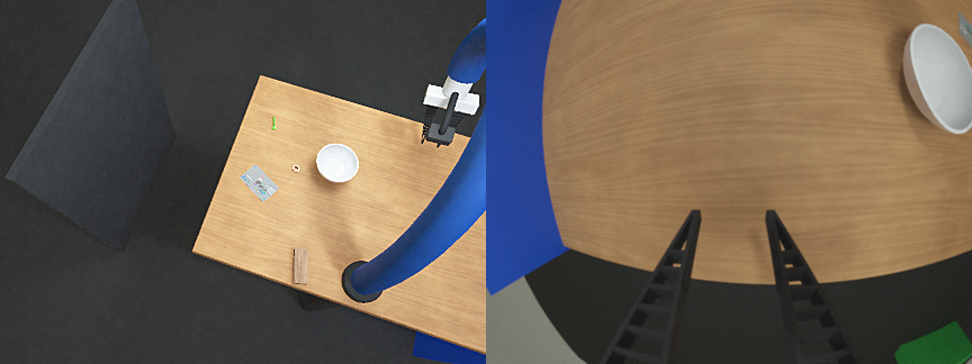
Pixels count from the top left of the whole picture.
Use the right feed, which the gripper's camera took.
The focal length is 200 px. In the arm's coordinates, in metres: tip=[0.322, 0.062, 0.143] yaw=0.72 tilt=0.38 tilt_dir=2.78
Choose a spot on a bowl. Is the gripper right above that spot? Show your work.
Bowl: pixel (929, 83)
Where the gripper would land: (751, 180)
Gap right in the picture ≈ 0.186 m
Gap up in the picture ≈ 0.107 m
Picture right, in the arm's axes = (cos(yaw), sin(yaw)) = (cos(0.72), sin(0.72)) = (0.752, 0.659)
Picture up, in the arm's axes = (-sin(yaw), cos(yaw)) = (-0.659, 0.752)
Move = gap right × picture right + gap up × picture up = 0.186 × (0.752, 0.659) + 0.107 × (-0.659, 0.752) = (0.069, 0.203) m
New position = tip + move = (0.322, 0.062) + (0.069, 0.203) = (0.391, 0.265) m
Distance to move = √(0.069² + 0.203²) = 0.214 m
Lined up (within 0.02 m)? 0.214 ≥ 0.02, so no
